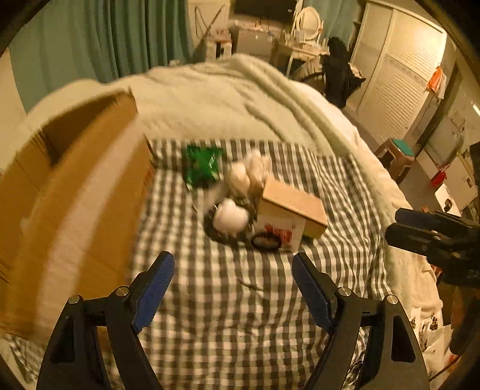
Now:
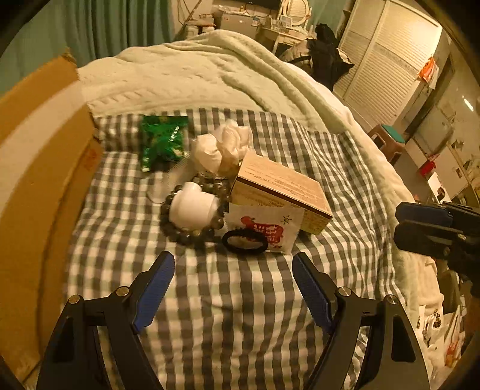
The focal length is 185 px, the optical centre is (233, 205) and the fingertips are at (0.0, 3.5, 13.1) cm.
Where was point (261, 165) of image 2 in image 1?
[277, 187]
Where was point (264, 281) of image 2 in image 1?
[278, 268]
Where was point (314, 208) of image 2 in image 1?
[314, 220]
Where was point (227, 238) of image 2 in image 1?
[253, 239]
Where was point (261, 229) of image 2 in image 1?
[277, 233]
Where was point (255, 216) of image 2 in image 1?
[274, 224]
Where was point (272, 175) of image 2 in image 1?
[285, 195]
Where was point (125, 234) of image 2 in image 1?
[178, 235]
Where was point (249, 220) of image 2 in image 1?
[269, 227]
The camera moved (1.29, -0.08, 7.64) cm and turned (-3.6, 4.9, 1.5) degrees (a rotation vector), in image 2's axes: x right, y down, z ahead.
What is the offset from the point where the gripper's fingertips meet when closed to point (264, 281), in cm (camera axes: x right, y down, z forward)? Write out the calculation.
Same point in image 1: (278, 268)
Lens distortion: small
With the camera's turn undone = (278, 268) rotated by (3.6, -4.9, -1.5) degrees = (262, 253)
Shift in y = 253 − 281 = -28 px
Pixels from centre = 253 − 205 = 48 px
Depth = (focal length × move down − pixels from centre × move ahead) / shift = (185 × (-0.08) − 48 × 7.64) / (-28) = (-14.8 − 366.72) / (-28) = -381.52 / (-28) = 13.6 cm
Right of the camera ≈ 2.5 cm
Down from the camera ≈ 6.0 cm
From the fingertips = (right, down, depth) − fingertips = (2.5, 6.0, 13.6) − (0.0, 3.5, 13.1) = (2.5, 2.5, 0.5) cm
If I closed now, would that point be between the fingertips? no
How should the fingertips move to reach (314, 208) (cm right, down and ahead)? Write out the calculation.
Same point in image 1: (314, 220)
Lens distortion: too large to triangulate
Estimated depth ≈ 16.0 cm
Right of the camera ≈ 7.6 cm
Down from the camera ≈ 0.4 cm
From the fingertips = (right, down, depth) − fingertips = (7.6, 0.4, 16.0) − (0.0, 3.5, 13.1) = (7.6, -3.1, 2.9) cm
If I closed now, would that point be between the fingertips? no
